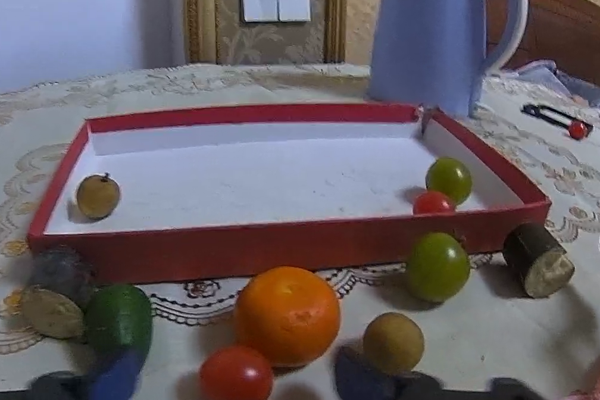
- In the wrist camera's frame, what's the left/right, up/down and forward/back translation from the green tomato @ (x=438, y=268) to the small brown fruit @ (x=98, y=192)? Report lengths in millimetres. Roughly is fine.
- 180 millimeters left, then 43 millimeters up, then 66 millimeters forward
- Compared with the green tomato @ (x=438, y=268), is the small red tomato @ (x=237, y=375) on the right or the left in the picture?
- left
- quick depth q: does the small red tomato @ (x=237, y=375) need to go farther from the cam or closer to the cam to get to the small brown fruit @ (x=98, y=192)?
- farther
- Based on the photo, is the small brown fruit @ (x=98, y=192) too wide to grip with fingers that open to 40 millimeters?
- nope
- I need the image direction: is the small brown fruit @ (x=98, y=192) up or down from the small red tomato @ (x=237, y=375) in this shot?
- up
